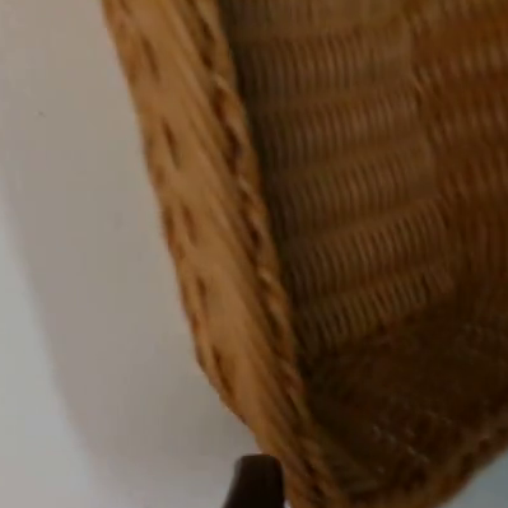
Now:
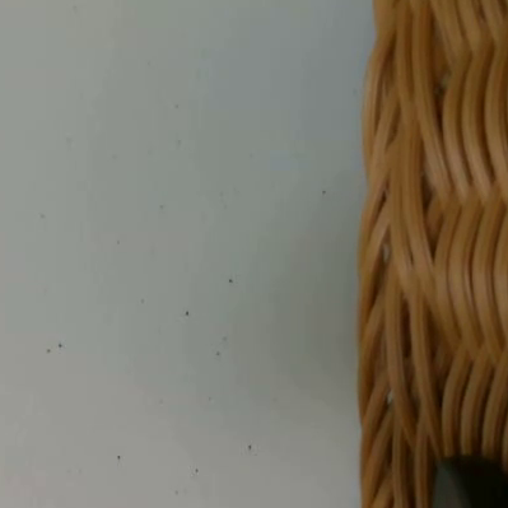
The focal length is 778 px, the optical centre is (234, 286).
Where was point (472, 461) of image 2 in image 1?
on the gripper
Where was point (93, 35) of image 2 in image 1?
out of view
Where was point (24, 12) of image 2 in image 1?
out of view
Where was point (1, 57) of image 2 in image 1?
out of view
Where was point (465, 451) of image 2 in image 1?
moved
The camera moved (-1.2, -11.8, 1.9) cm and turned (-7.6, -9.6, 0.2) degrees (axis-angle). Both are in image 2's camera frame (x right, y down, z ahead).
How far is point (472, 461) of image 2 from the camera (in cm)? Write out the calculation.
Match in image 1: it moves with the camera, so can't triangulate
Depth by eye ≈ 11.4 cm
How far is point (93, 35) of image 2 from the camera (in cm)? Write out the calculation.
Match in image 1: out of view, so can't triangulate
Depth by eye ≈ 18.0 cm
